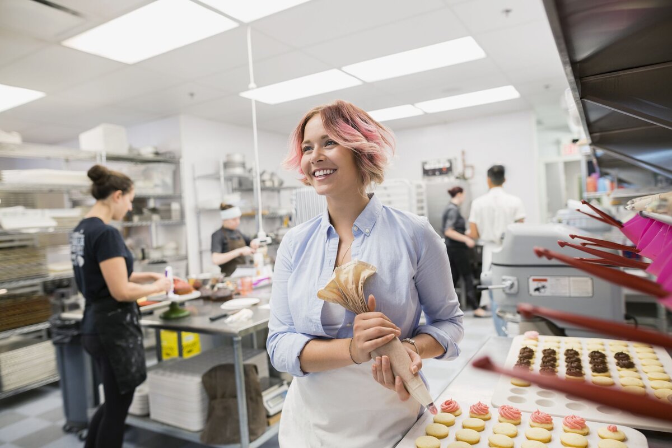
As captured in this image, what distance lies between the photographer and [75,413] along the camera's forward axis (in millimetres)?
3189

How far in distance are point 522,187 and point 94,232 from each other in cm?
633

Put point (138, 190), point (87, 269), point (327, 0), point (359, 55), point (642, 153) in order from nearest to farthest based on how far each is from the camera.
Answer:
point (642, 153) < point (87, 269) < point (327, 0) < point (359, 55) < point (138, 190)

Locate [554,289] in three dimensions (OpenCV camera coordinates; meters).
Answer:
(0.89, 0.27, 1.78)

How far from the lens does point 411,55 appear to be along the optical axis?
4.12 metres

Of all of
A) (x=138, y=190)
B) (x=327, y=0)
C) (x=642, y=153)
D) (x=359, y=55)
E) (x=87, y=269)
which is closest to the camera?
(x=642, y=153)

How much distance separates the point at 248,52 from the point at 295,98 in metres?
1.58

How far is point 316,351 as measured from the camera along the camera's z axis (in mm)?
1082

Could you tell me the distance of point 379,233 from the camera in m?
1.18

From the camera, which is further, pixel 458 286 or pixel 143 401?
pixel 458 286

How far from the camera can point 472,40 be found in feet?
12.6

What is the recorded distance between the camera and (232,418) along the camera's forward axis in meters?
2.67

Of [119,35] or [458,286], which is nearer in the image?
[119,35]

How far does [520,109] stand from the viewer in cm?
677

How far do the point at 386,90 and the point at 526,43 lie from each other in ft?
5.55

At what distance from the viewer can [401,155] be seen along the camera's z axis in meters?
8.11

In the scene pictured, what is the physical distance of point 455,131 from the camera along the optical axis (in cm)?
745

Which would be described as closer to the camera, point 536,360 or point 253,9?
point 536,360

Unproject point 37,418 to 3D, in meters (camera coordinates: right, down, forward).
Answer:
(-2.36, 1.54, 3.44)

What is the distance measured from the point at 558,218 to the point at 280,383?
3.61 m

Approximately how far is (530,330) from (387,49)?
2.87 m

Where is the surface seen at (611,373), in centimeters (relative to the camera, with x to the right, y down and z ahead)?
(86, 47, 136)

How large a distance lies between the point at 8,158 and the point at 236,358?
766 cm
